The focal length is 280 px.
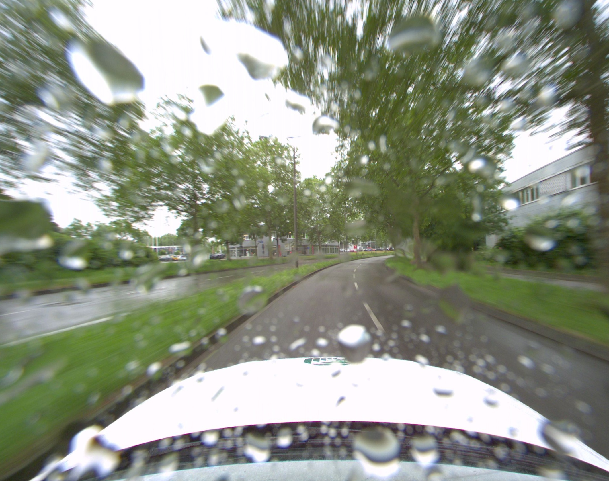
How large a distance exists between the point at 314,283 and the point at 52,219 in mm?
54042

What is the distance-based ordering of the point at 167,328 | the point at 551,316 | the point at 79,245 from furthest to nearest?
the point at 79,245 → the point at 551,316 → the point at 167,328

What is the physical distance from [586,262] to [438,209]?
11.9 metres

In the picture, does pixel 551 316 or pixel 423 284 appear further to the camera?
pixel 423 284

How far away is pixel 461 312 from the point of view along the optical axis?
6925 mm

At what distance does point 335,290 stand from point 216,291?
487cm

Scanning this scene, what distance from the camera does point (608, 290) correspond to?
5.39 m

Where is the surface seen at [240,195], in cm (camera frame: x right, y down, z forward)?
(-639, -443, 2891)

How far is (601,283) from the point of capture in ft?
18.4

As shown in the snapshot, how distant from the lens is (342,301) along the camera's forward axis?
343 inches

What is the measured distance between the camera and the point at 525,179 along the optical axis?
106ft

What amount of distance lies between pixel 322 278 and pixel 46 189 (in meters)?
14.1

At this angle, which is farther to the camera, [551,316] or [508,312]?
[508,312]

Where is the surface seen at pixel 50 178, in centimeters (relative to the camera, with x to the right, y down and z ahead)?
(-1171, -279, 1386)

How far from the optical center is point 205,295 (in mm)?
8440

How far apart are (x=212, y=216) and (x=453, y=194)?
23.1 metres

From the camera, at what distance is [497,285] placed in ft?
31.1

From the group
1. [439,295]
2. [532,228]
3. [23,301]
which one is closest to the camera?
[439,295]

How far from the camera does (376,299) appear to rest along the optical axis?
914 cm

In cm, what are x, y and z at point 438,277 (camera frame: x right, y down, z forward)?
(677, 181, 1345)

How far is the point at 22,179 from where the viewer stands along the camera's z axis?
48.8 feet

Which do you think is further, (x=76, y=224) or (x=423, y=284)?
(x=76, y=224)

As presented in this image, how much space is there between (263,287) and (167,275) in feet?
37.6
